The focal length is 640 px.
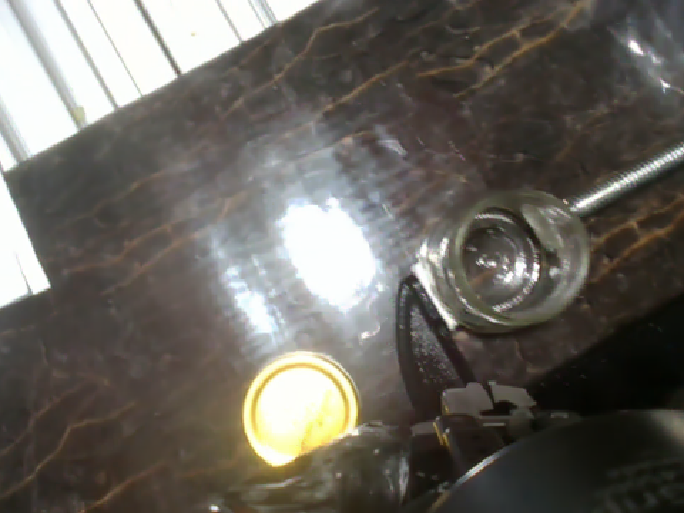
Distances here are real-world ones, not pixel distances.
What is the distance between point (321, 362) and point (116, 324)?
13.2 cm

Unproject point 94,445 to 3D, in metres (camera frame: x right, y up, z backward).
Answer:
(-0.153, -0.117, -0.408)

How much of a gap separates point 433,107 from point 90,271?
0.797 ft

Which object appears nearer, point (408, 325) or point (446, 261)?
point (446, 261)

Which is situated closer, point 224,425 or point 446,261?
point 446,261

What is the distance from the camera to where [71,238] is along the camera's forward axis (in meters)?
0.420

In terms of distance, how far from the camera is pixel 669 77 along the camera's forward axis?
413 mm

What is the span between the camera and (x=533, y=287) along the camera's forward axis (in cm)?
38.8

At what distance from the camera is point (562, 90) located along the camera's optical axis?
415 mm

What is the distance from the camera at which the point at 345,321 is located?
16.06 inches

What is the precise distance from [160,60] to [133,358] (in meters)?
0.193

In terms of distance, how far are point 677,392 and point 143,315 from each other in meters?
0.338

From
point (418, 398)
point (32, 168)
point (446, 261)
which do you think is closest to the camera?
point (446, 261)

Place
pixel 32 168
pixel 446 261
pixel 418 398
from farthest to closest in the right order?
pixel 32 168, pixel 418 398, pixel 446 261

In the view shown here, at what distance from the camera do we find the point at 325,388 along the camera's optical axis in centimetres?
40.1

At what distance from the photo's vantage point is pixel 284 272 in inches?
16.23

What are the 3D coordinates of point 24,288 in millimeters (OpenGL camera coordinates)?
(-199, -20, -417)

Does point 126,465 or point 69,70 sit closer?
point 126,465

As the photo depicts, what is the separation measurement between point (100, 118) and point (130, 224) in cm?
7.2

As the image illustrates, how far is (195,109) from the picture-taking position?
0.425 m

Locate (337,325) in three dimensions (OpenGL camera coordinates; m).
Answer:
(-0.003, -0.044, -0.408)

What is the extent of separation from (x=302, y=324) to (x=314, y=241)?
0.174 ft

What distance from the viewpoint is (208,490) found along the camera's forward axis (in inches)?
15.85
